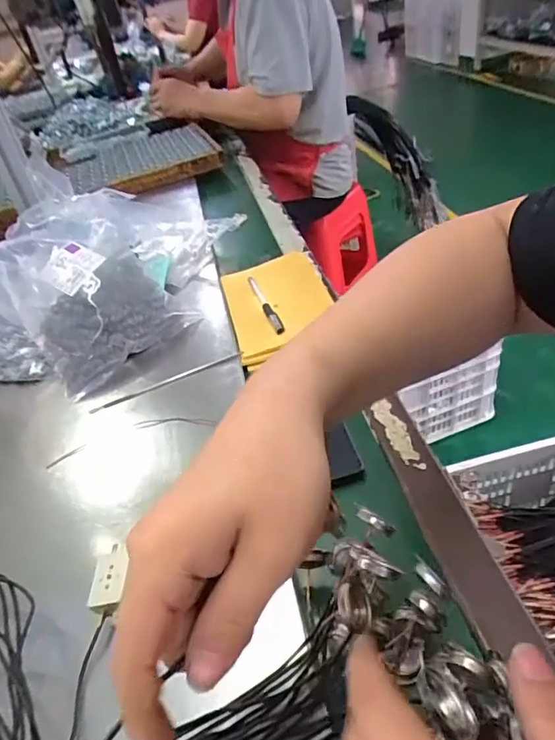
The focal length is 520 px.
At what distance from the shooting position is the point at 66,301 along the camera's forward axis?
62.1 cm

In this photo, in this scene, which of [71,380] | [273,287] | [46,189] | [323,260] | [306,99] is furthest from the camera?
[323,260]

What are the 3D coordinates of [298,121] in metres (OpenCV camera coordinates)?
(0.059, -0.685, 1.425)

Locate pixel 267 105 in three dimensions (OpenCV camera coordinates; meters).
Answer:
(-0.027, -0.697, 1.367)

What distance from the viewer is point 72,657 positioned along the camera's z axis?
40.3 cm

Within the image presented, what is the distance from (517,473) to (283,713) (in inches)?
35.29

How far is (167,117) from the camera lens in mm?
1757

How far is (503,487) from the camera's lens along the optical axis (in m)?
1.055

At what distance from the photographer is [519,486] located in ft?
3.496

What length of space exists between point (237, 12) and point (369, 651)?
1.233 meters

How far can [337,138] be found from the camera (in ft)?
5.211

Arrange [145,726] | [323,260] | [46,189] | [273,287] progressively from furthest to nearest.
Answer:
[323,260] → [46,189] → [273,287] → [145,726]

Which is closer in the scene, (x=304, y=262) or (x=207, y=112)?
(x=304, y=262)

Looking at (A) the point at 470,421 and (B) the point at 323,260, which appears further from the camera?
(B) the point at 323,260

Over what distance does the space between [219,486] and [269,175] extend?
1545 mm

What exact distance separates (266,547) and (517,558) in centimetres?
78.1

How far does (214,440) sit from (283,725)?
18.0 cm

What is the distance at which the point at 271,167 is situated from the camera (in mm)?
1578

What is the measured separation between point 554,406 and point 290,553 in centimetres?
149.4

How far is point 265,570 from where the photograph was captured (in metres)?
0.197

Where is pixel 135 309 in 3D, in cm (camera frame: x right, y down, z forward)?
(-17.1, -7.3, 62.3)

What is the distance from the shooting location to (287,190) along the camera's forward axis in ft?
4.998

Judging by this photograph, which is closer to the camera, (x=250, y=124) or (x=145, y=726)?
(x=145, y=726)
